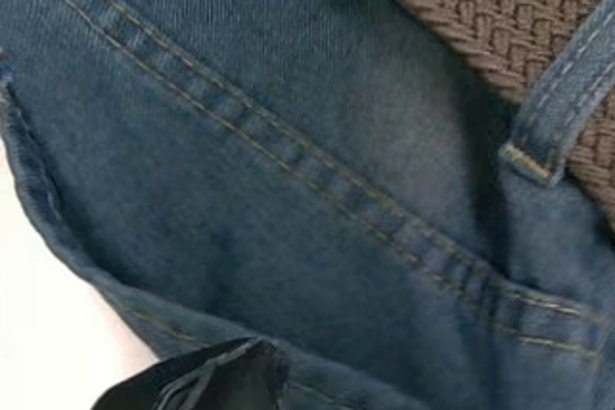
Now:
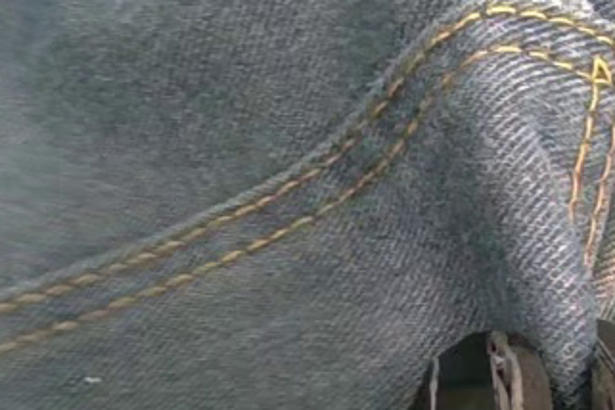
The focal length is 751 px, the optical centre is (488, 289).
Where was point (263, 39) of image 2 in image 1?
out of view
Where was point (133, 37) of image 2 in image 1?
out of view
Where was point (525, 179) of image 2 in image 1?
out of view
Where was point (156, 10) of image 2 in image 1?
out of view
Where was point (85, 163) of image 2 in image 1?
out of view
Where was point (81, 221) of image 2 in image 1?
out of view
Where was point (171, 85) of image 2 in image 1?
out of view
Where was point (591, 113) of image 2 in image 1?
out of view
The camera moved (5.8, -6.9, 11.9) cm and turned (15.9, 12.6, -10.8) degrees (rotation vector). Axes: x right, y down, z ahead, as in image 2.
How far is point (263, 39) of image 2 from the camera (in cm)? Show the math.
Same point in image 1: out of view, so can't triangulate
Depth ≈ 10.9 cm
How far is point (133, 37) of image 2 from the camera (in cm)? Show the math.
Same point in image 1: out of view, so can't triangulate
Depth ≈ 11.2 cm
